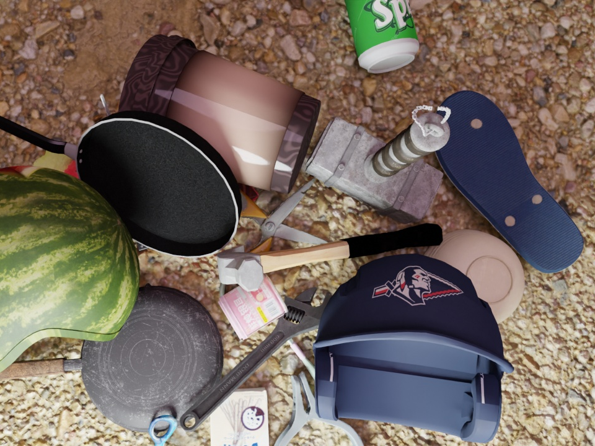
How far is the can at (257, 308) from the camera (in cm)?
78.3
